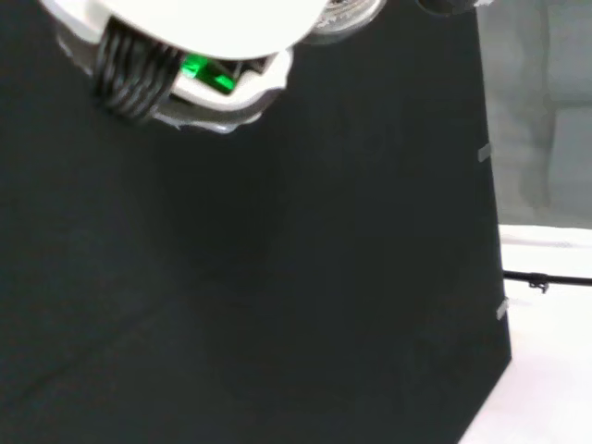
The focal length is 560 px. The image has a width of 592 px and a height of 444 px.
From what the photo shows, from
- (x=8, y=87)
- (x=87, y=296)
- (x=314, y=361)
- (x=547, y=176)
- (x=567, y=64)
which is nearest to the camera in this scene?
(x=8, y=87)

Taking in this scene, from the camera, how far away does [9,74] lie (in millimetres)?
334

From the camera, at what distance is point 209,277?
46.1 centimetres

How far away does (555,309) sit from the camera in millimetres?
1056

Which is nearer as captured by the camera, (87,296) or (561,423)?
(87,296)

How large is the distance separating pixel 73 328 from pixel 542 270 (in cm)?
97.9

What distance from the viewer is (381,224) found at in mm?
642

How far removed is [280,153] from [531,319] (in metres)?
0.736

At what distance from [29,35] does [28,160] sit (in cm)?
7.4

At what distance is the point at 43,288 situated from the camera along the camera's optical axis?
0.361 m

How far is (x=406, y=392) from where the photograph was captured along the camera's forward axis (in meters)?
0.719

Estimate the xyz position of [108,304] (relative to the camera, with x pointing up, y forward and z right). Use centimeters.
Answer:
(-5.7, 39.6, -13.2)

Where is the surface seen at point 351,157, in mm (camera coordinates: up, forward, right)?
(68, 589, 56)

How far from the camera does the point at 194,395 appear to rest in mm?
462

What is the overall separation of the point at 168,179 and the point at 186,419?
0.194 m

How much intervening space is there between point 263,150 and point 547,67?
0.730m

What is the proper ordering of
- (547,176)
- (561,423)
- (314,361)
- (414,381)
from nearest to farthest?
(314,361) → (414,381) → (561,423) → (547,176)

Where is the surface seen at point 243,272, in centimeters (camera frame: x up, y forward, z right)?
(-4.3, 48.9, -4.8)

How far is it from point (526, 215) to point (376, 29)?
2.218 ft

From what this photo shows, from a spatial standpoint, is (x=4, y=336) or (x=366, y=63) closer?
(x=4, y=336)

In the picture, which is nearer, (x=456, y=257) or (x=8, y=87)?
(x=8, y=87)

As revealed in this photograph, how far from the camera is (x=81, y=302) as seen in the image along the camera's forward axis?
1.251 feet

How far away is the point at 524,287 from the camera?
44.37 inches
